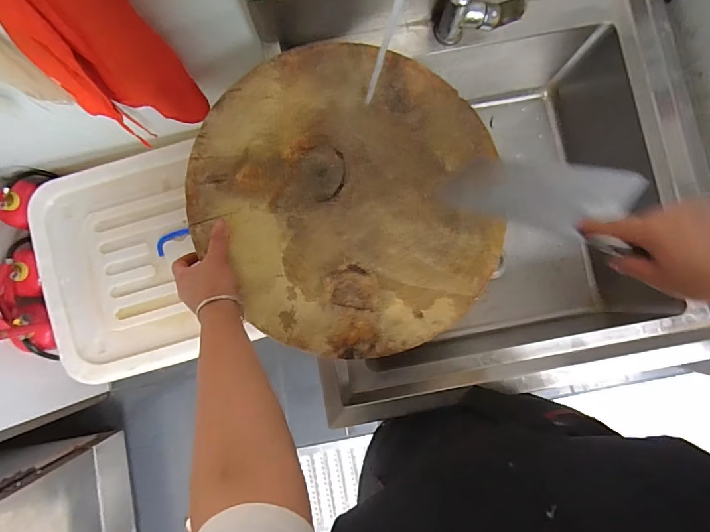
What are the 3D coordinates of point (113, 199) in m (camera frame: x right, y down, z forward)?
(-0.610, -0.166, 1.017)

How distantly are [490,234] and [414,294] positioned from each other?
150mm

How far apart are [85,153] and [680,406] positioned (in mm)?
2332

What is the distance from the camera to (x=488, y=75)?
0.896 meters

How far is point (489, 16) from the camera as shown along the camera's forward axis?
2.148 ft

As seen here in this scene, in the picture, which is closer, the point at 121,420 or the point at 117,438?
the point at 117,438

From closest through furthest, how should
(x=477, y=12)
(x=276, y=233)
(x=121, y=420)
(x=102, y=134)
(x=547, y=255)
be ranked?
1. (x=276, y=233)
2. (x=477, y=12)
3. (x=547, y=255)
4. (x=102, y=134)
5. (x=121, y=420)

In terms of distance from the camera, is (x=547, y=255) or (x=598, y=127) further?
(x=547, y=255)

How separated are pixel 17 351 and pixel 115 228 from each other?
0.414 meters

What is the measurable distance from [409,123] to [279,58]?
21.6cm

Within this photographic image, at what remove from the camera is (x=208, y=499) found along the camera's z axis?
1.095 ft

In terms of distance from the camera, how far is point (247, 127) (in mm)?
577

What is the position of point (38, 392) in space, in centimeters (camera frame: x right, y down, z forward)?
(-89.5, 35.8, 114.2)

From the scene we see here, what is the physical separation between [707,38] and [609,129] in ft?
0.591

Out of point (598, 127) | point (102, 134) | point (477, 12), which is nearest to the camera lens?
point (477, 12)

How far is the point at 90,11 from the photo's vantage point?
21.71 inches

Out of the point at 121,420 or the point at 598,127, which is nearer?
the point at 598,127

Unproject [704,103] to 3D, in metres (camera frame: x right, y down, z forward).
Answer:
(0.580, -0.269, 0.670)

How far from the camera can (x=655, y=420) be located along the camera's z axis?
1.692m

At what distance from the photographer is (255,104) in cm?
58.2

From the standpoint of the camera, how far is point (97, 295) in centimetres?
102.6

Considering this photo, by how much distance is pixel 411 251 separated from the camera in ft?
1.965

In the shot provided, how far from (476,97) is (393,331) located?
654 millimetres
